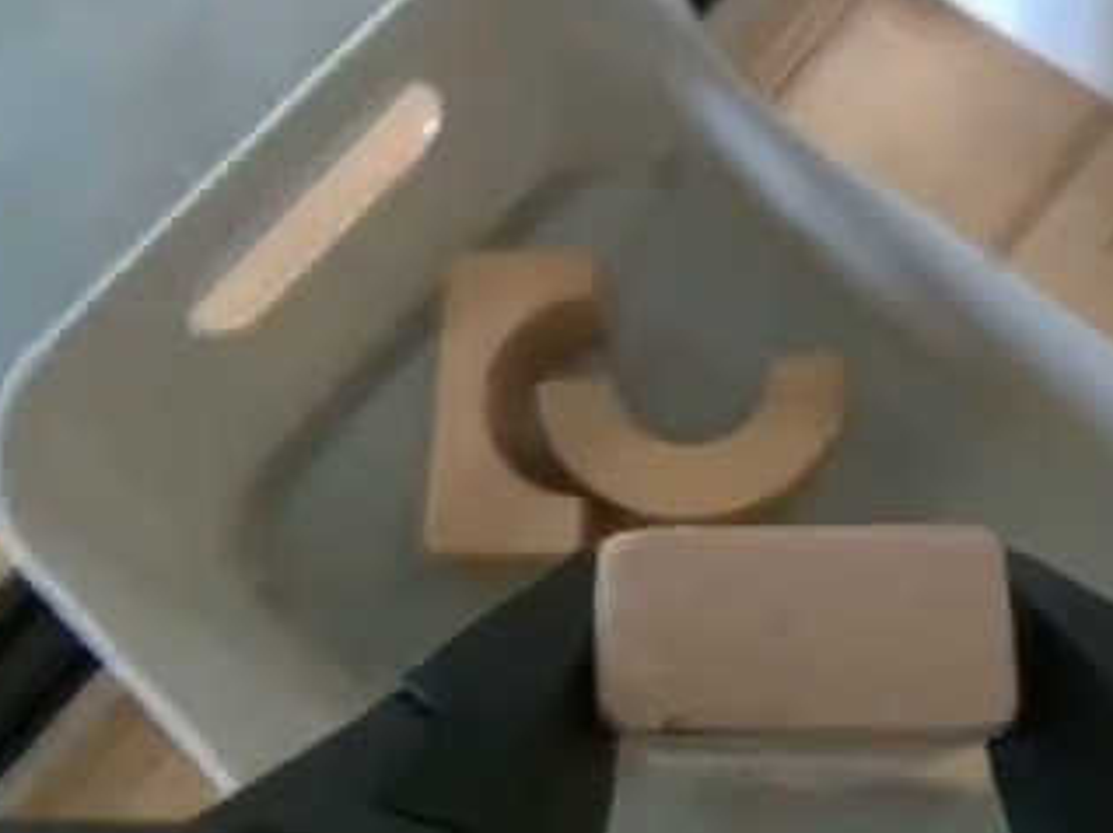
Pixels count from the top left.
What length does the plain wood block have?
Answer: 3cm
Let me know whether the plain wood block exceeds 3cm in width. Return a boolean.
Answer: False
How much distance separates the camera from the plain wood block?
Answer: 9cm
